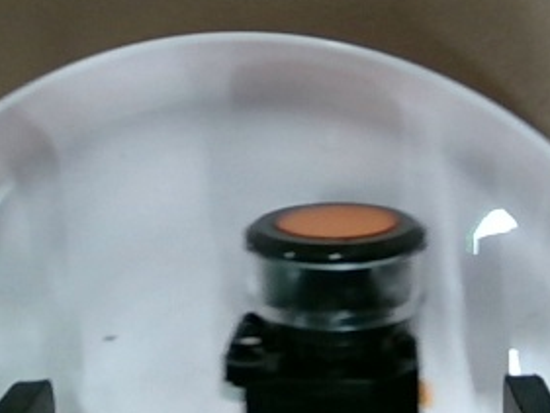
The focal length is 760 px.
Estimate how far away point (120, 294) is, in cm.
16.6
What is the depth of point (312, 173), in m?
0.158
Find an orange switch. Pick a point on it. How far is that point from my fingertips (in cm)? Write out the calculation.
Where the fingertips would meet: at (279, 390), depth: about 16.4 cm
Orange switch: at (331, 376), depth: about 13.5 cm
Ahead = object depth - fingertip depth = 13.5 - 16.4 = -2.9 cm
Right of the fingertips: about 1.1 cm
Down from the fingertips: about -1.3 cm
Total distance = sqrt(ahead^2 + right^2 + down^2) = sqrt((-2.9)^2 + 1.1^2 + (-1.3)^2) = 3.4 cm
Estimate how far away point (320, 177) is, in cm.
15.8
